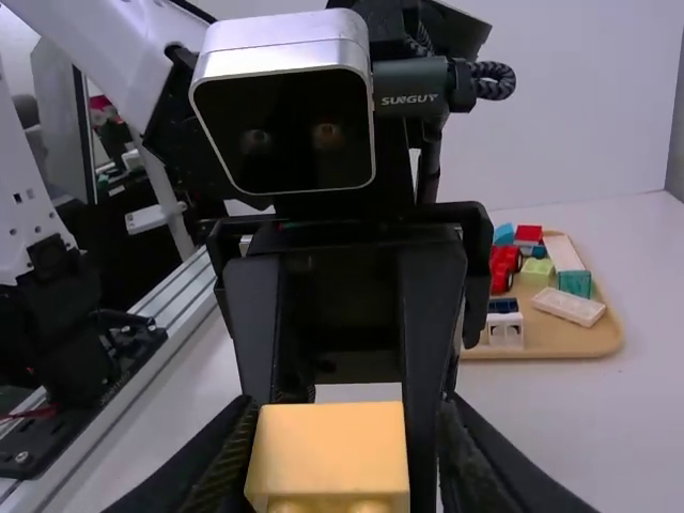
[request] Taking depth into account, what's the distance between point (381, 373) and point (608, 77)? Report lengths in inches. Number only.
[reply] 25.9
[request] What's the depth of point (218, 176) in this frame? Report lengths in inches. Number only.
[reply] 8.3
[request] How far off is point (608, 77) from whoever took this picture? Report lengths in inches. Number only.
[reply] 23.8
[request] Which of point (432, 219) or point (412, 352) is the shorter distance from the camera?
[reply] point (412, 352)
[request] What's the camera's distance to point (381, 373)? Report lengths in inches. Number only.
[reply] 6.3
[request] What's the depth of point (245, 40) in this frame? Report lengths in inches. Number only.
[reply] 3.8
